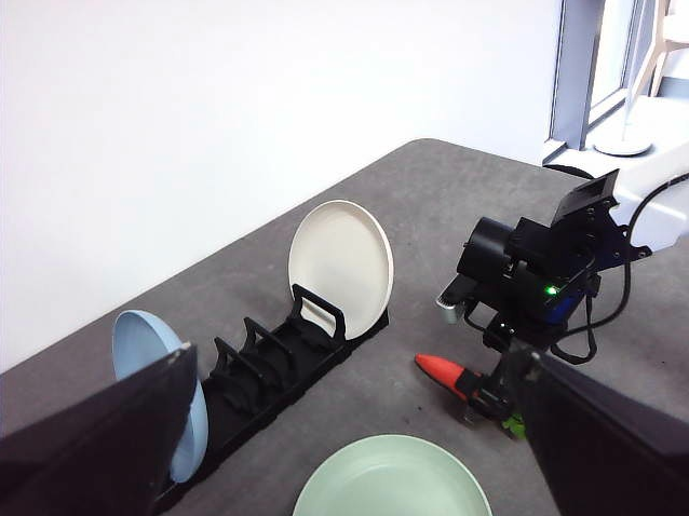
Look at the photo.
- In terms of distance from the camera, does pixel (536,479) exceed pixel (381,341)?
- no
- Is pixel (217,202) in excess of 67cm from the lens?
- yes
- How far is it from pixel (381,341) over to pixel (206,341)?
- 27.6cm
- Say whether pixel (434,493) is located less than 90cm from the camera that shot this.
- yes
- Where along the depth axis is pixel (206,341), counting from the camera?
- 77.3cm
